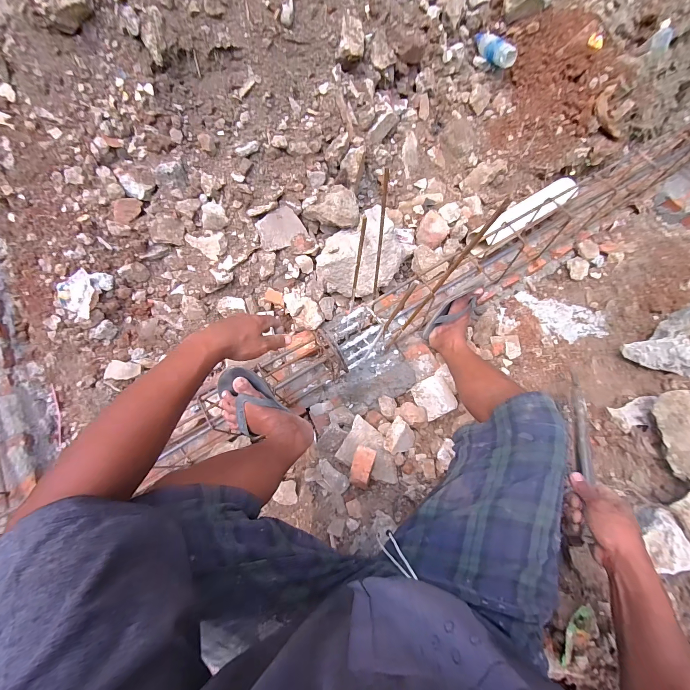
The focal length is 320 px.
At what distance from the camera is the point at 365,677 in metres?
0.223

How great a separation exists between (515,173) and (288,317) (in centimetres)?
90.5

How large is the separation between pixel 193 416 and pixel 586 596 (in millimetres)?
936

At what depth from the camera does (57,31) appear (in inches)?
29.87

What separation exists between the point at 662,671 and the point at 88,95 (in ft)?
4.835

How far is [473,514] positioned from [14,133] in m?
1.346

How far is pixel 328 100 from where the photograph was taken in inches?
34.86

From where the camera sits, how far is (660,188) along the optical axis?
110.4 centimetres

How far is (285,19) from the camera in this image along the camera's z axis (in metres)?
0.827

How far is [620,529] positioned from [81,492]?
0.649 meters

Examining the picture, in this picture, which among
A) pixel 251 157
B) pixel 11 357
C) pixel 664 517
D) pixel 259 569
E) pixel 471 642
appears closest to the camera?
pixel 471 642

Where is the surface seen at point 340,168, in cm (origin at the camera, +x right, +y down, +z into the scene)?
(-1.7, -50.3, 91.5)

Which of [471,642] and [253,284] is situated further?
[253,284]

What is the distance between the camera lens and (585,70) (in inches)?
41.54

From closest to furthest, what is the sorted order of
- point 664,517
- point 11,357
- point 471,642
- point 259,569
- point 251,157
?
point 471,642
point 259,569
point 664,517
point 251,157
point 11,357

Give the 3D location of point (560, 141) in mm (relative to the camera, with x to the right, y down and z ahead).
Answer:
(697, -660, 1067)

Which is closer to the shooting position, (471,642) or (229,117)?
(471,642)

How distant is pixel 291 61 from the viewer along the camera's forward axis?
0.864 meters

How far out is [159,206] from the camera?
0.873 meters

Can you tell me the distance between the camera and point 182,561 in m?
0.279

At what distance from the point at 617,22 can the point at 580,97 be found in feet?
0.873

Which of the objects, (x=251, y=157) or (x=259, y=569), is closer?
(x=259, y=569)

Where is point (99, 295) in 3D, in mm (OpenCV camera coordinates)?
(-643, -126, 804)
